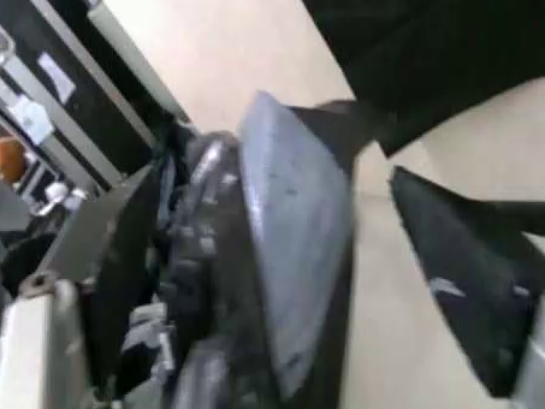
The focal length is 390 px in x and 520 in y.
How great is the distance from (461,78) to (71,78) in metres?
1.035

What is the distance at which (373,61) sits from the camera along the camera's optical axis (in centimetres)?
43.8

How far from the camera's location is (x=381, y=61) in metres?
0.436

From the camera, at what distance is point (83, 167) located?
3.737ft

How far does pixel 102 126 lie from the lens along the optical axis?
1.145 m

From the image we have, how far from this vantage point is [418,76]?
0.440 m

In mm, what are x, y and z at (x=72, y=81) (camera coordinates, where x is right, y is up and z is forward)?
(-585, 271, 1084)

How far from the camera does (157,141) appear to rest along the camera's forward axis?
4.113ft

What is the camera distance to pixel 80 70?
1.089 meters

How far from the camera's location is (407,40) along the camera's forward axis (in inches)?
16.38

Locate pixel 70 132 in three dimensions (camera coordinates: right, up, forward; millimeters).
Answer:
(-603, 160, 1107)

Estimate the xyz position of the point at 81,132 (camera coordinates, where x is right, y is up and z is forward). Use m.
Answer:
(-0.575, 0.161, 1.119)

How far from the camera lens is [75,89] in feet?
3.582

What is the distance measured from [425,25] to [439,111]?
3.54 inches
